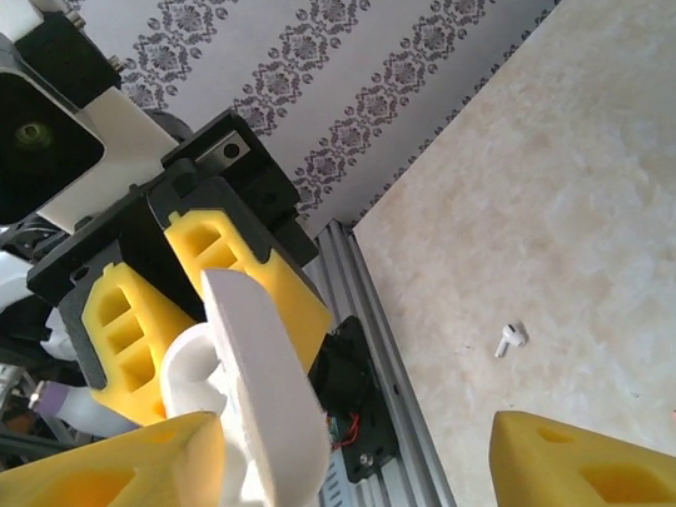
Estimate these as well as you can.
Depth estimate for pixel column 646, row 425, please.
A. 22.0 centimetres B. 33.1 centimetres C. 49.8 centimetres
B.
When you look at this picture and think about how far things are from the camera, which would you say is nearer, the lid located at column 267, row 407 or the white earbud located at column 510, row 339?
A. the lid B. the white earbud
A.
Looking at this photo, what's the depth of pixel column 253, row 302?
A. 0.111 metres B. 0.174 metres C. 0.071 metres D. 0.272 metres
A.
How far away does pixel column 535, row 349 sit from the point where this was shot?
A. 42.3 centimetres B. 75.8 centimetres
A.
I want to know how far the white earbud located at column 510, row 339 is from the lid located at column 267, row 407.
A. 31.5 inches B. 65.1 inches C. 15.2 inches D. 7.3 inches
C.
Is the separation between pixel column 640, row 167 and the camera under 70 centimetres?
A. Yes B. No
A.
